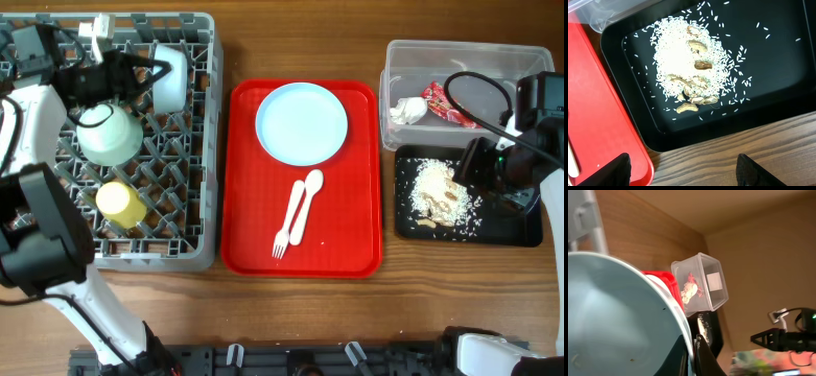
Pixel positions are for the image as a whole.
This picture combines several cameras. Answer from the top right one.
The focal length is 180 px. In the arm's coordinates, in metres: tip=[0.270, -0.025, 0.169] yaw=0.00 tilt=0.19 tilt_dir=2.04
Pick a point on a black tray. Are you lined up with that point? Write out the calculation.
Black tray: pixel (794, 65)
Spot straight below the gripper: (694, 91)
Error right in the image ≈ 0.135 m
Error up in the image ≈ 0.040 m
Image right, in the arm's axes = (cos(yaw), sin(yaw)) = (cos(0.00), sin(0.00)) = (1.000, 0.000)
Image up, in the arm's axes = (-sin(yaw), cos(yaw)) = (0.000, 1.000)
Move = error right × image right + error up × image up = 0.135 × (1.000, 0.000) + 0.040 × (0.000, 1.000) = (0.135, 0.040) m
Target = tip + move = (0.270, -0.025) + (0.135, 0.040) = (0.405, 0.015) m
Distance to move = √(0.135² + 0.040²) = 0.141 m
Lined up (within 0.02 m)? 0.141 ≥ 0.02, so no
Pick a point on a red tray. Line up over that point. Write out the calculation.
Red tray: pixel (603, 108)
Spot straight below the gripper: (694, 91)
Error right in the image ≈ -0.149 m
Error up in the image ≈ -0.035 m
Image right, in the arm's axes = (cos(yaw), sin(yaw)) = (cos(0.00), sin(0.00)) = (1.000, 0.000)
Image up, in the arm's axes = (-sin(yaw), cos(yaw)) = (0.000, 1.000)
Move = error right × image right + error up × image up = -0.149 × (1.000, 0.000) + (-0.035) × (0.000, 1.000) = (-0.149, -0.035) m
Target = tip + move = (0.270, -0.025) + (-0.149, -0.035) = (0.121, -0.060) m
Distance to move = √((-0.149)² + (-0.035)²) = 0.153 m
Lined up already (within 0.02 m)? 0.153 ≥ 0.02, so no
